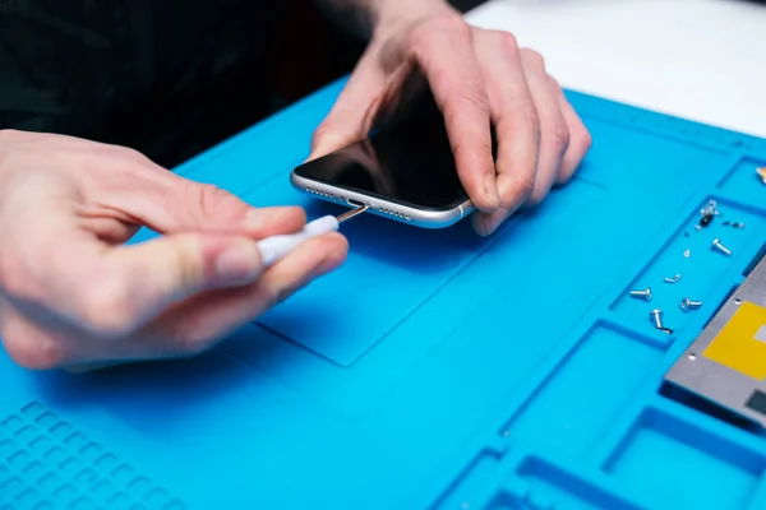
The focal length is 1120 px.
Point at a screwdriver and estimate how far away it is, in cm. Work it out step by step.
Pixel: (305, 233)
Edges: (261, 255), (368, 205)
Apparent size = sqrt((368 - 261)^2 + (255 - 205)^2) = 118 px
True size ≈ 4.0 cm
Depth = focal length * true size / apparent size = 1120 * 4.0 / 118 = 38.0 cm
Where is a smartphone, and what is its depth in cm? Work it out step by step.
Pixel: (395, 174)
Edges: (291, 174), (456, 172)
Apparent size = sqrt((456 - 291)^2 + (174 - 172)^2) = 165 px
True size ≈ 6.6 cm
Depth = focal length * true size / apparent size = 1120 * 6.6 / 165 = 44.8 cm
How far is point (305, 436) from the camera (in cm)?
37.1
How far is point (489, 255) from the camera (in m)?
0.45
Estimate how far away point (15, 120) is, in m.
0.52
